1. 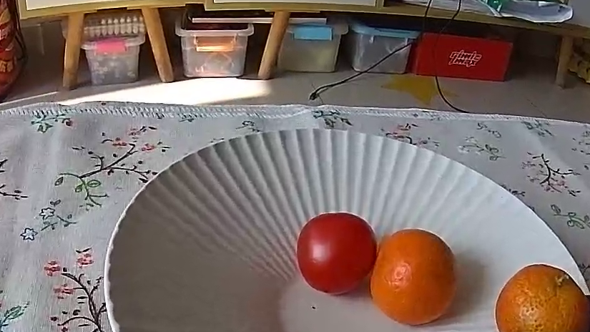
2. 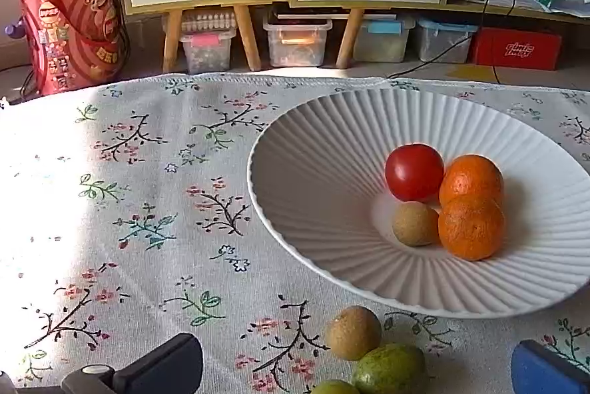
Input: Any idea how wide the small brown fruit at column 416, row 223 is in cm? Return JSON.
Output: {"answer_cm": 2.5}
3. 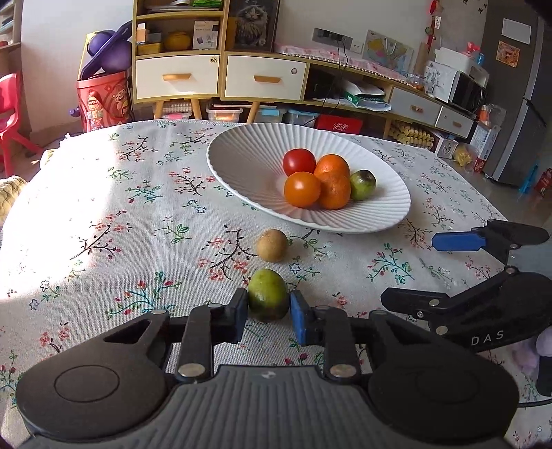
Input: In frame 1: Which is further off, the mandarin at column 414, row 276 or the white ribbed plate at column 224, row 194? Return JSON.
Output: {"answer": "white ribbed plate"}
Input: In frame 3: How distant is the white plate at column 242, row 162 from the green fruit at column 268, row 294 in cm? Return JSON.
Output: {"answer_cm": 15.8}
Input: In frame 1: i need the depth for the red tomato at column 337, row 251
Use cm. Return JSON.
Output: {"answer_cm": 23.5}
